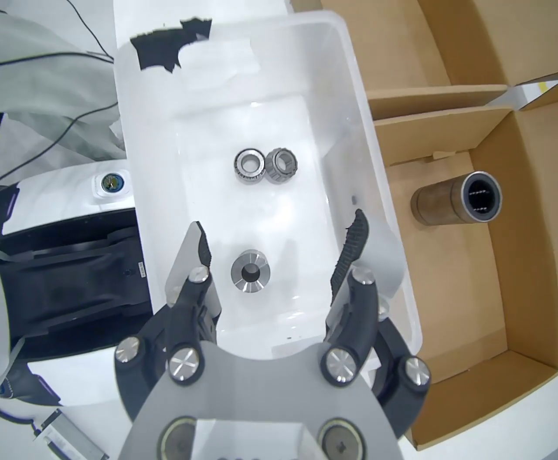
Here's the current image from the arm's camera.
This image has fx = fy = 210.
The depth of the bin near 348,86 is 17.8 centimetres.
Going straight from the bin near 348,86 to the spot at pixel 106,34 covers 133.1 centimetres.
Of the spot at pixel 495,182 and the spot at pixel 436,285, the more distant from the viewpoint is the spot at pixel 436,285.
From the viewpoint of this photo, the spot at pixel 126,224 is 55.2 centimetres away.
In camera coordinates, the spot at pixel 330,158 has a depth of 24.3 centimetres.
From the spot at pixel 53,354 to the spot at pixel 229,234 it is 55.8 centimetres.
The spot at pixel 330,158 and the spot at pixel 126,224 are 56.0 centimetres apart.
